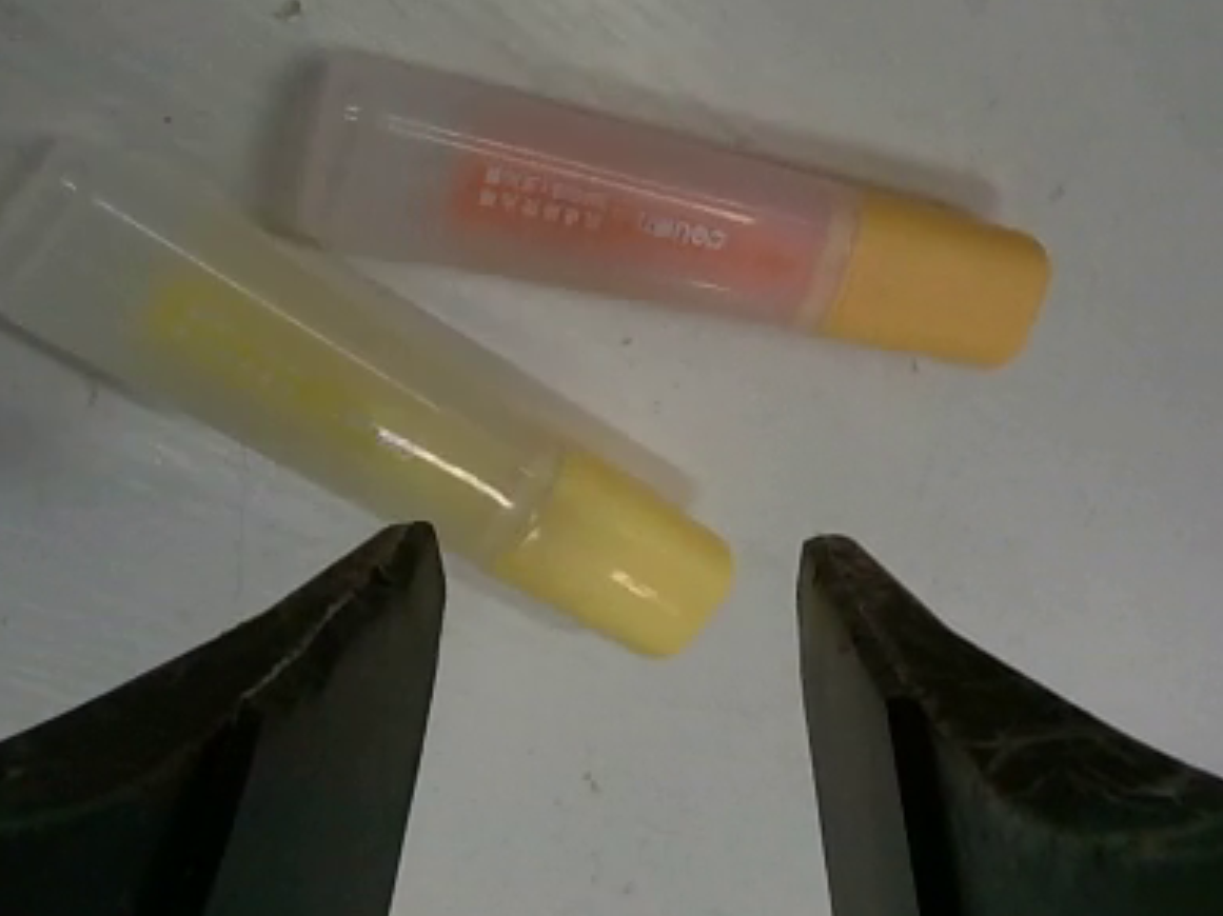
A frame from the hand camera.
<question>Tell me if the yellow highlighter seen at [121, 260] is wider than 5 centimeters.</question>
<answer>no</answer>
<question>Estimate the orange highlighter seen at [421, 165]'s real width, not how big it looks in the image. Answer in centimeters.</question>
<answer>2.3 centimeters</answer>
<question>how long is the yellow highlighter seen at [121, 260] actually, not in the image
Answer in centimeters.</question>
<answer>11.6 centimeters</answer>
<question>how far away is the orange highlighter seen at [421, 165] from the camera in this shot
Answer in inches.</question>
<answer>6.1 inches</answer>
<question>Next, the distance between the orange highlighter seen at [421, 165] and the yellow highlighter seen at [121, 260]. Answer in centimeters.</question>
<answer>3.9 centimeters</answer>
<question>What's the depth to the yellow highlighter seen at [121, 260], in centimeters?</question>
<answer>15.2 centimeters</answer>
